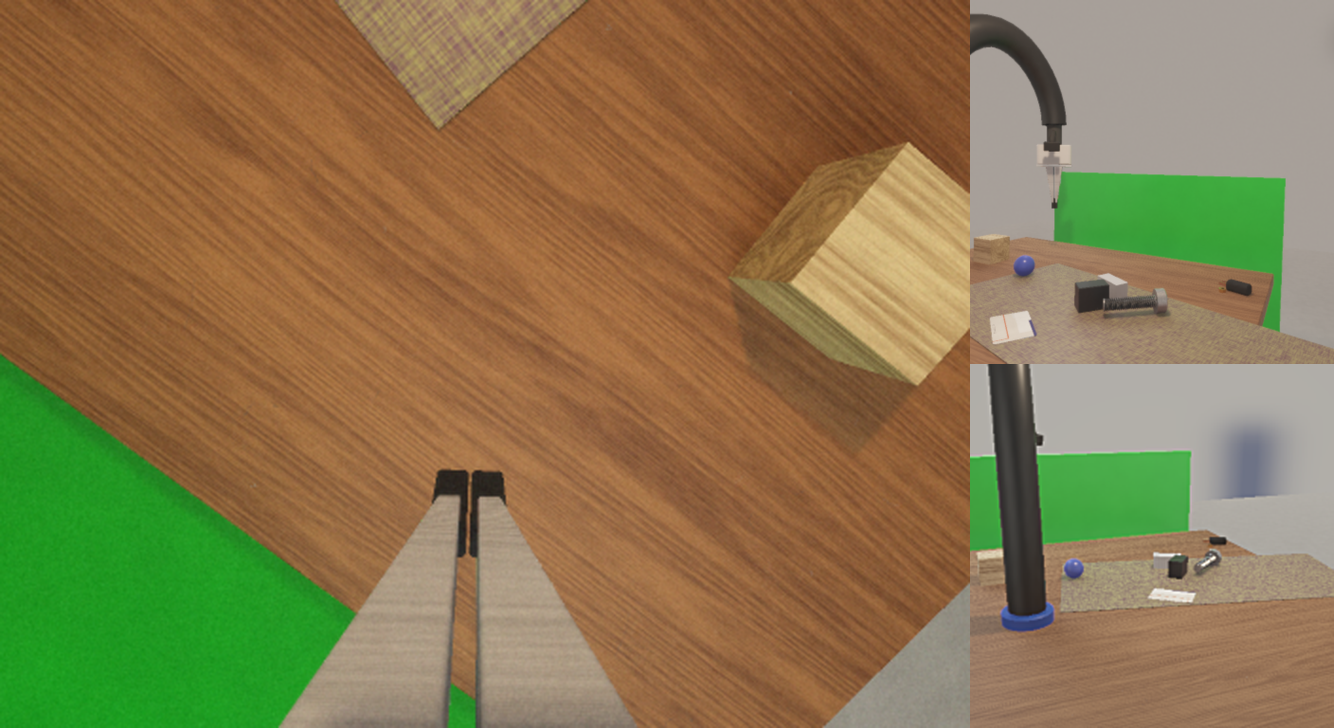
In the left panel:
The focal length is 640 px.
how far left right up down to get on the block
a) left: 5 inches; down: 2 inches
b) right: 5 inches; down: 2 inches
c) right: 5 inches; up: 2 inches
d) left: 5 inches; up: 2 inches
c
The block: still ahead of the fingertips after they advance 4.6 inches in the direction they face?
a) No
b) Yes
a
